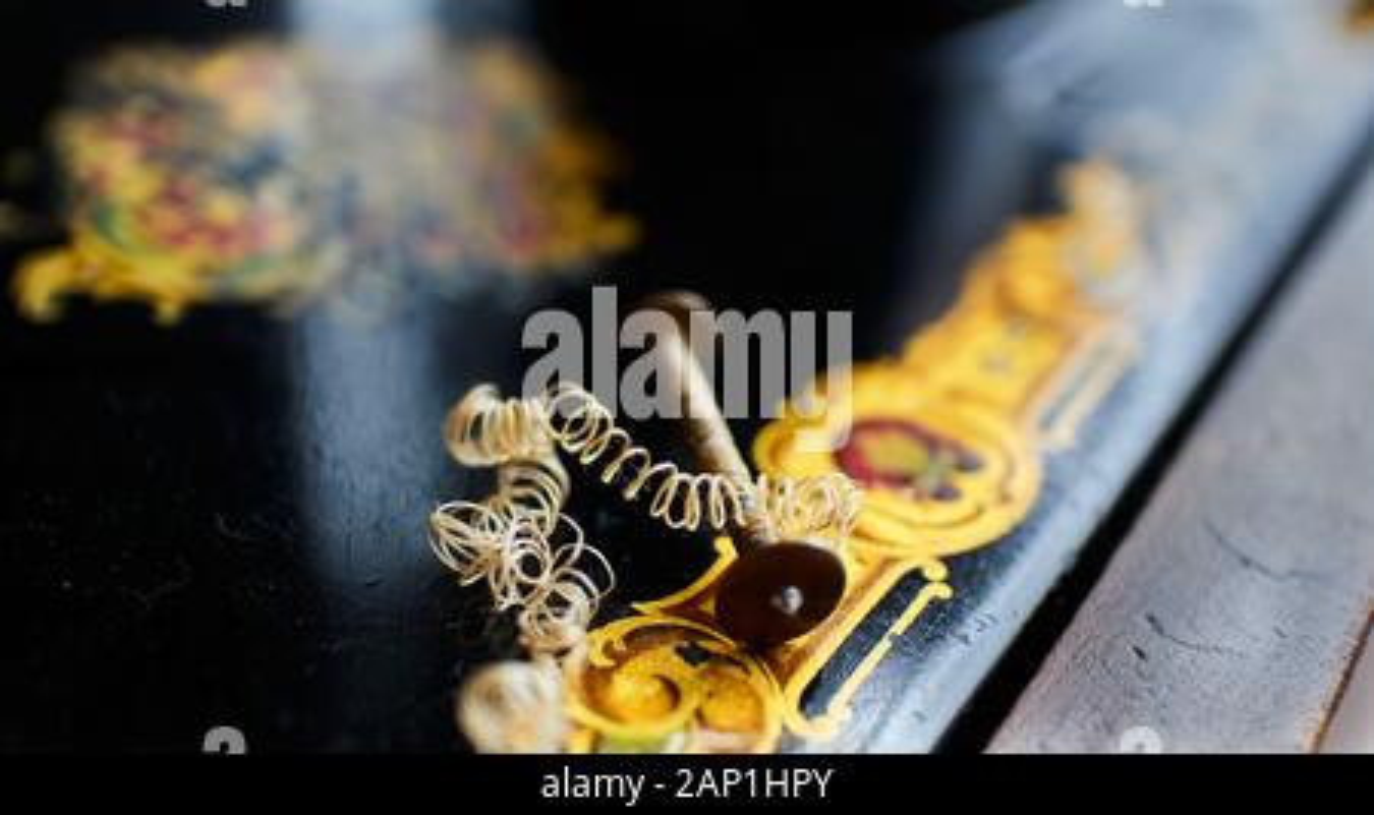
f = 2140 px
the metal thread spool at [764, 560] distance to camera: 21.8cm.
